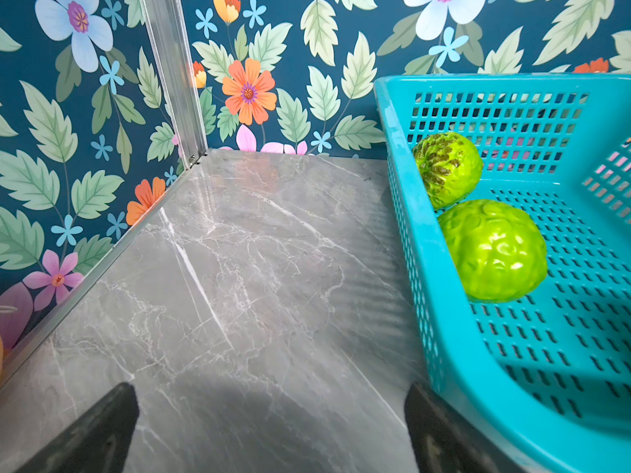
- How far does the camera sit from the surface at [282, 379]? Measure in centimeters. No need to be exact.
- About 18 cm.
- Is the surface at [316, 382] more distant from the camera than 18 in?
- No.
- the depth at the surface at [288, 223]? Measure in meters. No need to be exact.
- Maybe 0.30 m.
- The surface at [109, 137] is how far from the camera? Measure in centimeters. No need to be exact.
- It's about 32 cm away.
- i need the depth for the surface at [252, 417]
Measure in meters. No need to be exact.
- 0.16 m.
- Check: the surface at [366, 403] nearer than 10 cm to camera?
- No.
